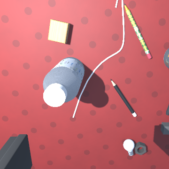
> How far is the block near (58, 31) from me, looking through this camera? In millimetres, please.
~359 mm
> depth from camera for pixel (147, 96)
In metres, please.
~0.41 m
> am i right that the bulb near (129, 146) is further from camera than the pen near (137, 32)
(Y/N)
Y
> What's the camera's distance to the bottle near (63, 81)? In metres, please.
~0.28 m
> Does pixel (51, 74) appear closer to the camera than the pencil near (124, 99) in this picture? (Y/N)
Y
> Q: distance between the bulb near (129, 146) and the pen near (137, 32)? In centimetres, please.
~25 cm
